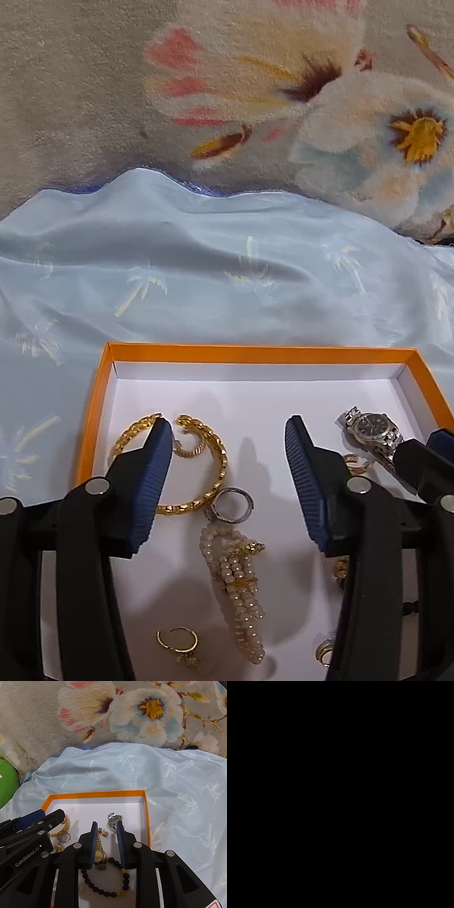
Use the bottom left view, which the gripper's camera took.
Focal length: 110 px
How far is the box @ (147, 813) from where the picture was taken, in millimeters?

145 millimeters

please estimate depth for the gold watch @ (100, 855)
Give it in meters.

0.127 meters

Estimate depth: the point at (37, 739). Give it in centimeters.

27.6 centimeters

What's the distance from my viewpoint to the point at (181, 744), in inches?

10.9 inches

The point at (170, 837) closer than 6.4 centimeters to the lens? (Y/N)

N

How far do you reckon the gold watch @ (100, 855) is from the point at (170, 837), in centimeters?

10.5 centimeters

